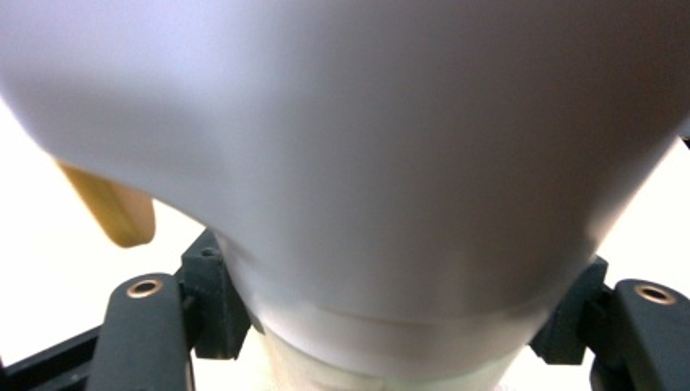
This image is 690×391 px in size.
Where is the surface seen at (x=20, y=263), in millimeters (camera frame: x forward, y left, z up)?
(214, 197, -41)

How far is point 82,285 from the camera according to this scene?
0.20 metres

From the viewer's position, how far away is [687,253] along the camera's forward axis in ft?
0.64

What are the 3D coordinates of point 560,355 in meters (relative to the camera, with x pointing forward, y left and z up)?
(0.075, -0.046, -0.034)

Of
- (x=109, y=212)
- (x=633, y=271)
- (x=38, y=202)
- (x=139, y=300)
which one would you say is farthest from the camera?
(x=38, y=202)

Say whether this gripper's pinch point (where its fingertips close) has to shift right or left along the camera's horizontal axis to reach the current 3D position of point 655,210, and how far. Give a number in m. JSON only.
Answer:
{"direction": "right", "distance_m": 0.185}

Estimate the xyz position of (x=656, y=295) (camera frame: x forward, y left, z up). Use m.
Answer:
(0.067, -0.059, -0.019)

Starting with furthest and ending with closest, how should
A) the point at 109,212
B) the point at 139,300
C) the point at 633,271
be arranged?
the point at 633,271, the point at 139,300, the point at 109,212

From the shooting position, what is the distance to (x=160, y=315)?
0.06 meters

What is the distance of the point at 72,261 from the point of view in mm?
213

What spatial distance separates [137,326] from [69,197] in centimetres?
26.1

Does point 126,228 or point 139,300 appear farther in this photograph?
point 139,300

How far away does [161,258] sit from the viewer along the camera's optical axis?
0.21 metres

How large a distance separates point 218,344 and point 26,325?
17.9cm

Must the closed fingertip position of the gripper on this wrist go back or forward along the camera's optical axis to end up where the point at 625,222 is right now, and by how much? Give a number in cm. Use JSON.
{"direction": "forward", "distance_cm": 10.0}

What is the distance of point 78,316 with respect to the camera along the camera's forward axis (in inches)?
7.24

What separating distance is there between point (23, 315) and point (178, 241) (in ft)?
0.27

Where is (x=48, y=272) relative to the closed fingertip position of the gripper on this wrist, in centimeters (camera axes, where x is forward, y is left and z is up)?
(9.6, 18.5, -4.0)

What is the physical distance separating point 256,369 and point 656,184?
0.28 meters

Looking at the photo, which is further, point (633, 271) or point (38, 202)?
point (38, 202)

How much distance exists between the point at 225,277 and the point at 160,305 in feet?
0.04

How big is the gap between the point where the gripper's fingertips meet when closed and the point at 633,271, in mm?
166

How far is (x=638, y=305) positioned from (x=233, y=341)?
0.08m

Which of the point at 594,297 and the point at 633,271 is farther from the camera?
the point at 633,271

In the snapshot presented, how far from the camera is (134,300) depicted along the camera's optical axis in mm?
65

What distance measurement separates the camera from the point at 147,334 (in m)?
0.06

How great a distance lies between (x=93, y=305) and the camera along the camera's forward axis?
18.9cm
